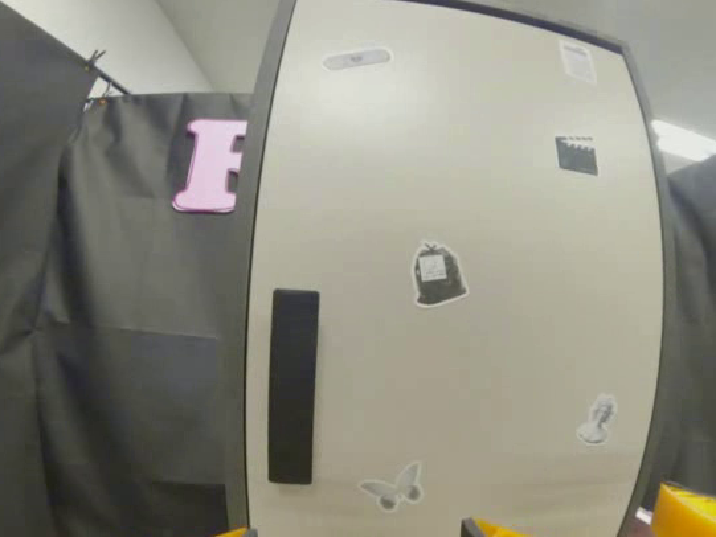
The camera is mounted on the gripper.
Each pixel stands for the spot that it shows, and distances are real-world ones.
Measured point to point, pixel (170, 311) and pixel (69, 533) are 74.5 centimeters apart.
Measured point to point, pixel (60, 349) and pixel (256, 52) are 246.6 centimeters apart.
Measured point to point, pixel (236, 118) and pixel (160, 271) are 55.0 centimeters apart.
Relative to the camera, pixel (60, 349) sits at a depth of 80.4 centimeters.
